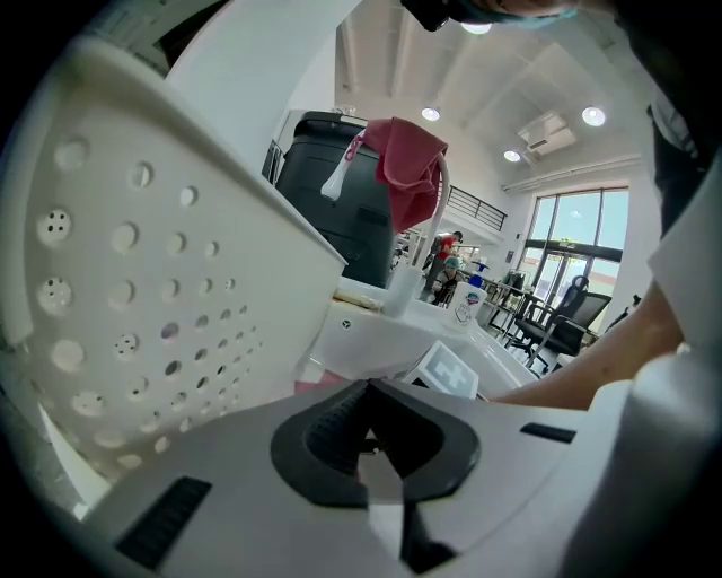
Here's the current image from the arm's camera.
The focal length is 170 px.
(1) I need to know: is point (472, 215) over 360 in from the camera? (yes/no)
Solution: No.
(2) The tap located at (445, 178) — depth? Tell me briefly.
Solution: I'd estimate 10.7 in.
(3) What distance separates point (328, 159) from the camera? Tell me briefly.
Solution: 20.3 in or so.
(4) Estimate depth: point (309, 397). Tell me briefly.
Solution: 3.0 in or so.
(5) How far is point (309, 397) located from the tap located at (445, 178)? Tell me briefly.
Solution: Roughly 14.9 in.
